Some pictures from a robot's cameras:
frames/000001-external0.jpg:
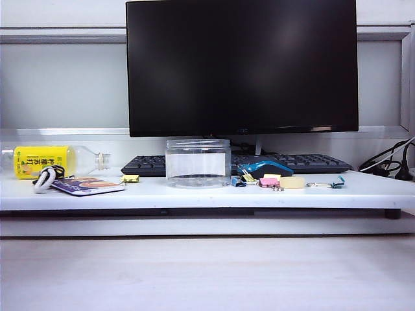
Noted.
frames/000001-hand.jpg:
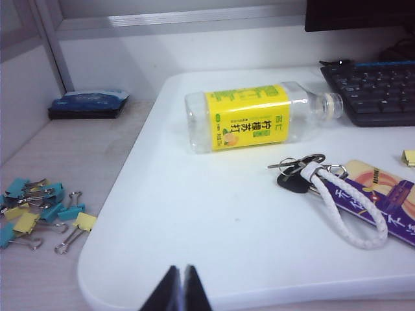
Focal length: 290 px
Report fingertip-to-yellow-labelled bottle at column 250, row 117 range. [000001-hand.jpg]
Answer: 22.8 centimetres
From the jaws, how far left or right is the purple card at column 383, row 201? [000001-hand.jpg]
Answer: right: 14.4 centimetres
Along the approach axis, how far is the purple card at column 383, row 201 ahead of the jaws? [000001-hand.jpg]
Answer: 12.7 centimetres
